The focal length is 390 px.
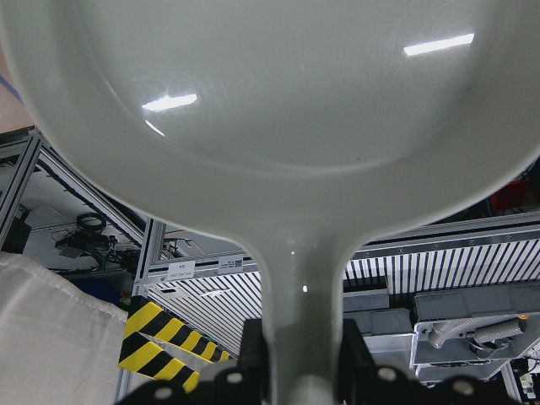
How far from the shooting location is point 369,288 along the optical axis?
1.117m

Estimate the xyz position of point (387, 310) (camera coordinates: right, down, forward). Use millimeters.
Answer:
(355, 332, 1202)

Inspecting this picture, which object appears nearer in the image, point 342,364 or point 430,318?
point 342,364

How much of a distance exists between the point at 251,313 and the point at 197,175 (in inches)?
44.29

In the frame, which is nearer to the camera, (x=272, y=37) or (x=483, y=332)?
(x=272, y=37)

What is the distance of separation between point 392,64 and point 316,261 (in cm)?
11.0

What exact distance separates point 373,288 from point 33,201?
1762 mm

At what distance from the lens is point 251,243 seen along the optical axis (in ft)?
0.511

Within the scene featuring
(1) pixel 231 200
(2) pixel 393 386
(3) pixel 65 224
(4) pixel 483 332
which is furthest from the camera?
(3) pixel 65 224

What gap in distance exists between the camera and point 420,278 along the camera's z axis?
1055 millimetres

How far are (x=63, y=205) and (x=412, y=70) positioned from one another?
2163 millimetres

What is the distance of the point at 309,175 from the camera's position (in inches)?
7.96

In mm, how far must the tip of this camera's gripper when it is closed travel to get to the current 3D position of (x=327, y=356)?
31

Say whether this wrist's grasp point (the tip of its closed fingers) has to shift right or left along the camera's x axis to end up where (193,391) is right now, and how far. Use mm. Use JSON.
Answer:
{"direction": "left", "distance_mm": 34}

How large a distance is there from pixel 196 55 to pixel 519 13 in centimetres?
14.8

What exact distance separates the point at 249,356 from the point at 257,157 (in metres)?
0.106

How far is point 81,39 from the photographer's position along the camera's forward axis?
0.179 m

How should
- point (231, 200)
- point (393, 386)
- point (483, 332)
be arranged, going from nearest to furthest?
point (393, 386) < point (231, 200) < point (483, 332)

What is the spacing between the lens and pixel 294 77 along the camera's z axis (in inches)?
7.83

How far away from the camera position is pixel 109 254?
238.5 centimetres

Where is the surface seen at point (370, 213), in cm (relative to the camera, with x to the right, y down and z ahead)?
(4.2, 0.4, 16.5)

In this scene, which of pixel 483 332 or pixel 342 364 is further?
pixel 483 332

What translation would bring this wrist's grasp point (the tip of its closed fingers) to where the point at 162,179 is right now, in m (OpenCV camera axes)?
(-0.059, -0.068, 0.008)

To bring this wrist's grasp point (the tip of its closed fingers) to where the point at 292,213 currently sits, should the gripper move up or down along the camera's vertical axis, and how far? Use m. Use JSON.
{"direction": "up", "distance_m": 0.053}

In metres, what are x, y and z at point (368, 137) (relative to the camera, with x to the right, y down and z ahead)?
(0.049, -0.033, 0.200)

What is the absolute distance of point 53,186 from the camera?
1.896 m

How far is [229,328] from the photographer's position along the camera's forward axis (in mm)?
1379
